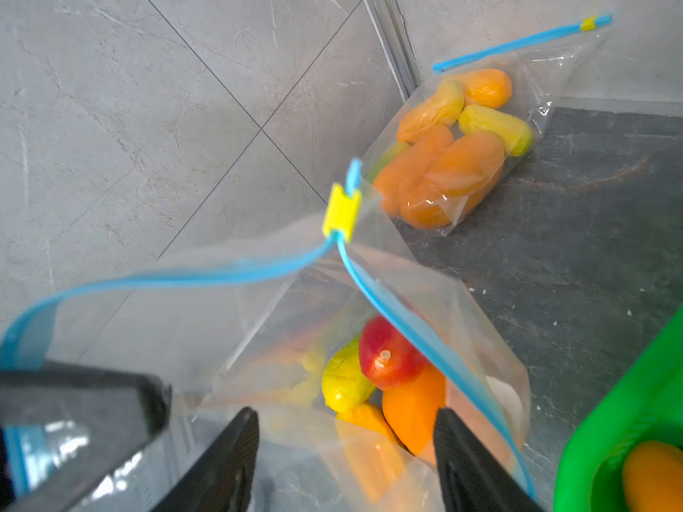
**From this vantage point, how far off is the mangoes at [411, 412]? (Unit: centimetres) Digits only.**
25.4

**Report the depth value at pixel [215, 152]. (Unit: centimetres) Digits only.**
43.2

**What's the z-distance of pixel [637, 41] from the camera? (Unit: centimetres) Digits only.**
30.6

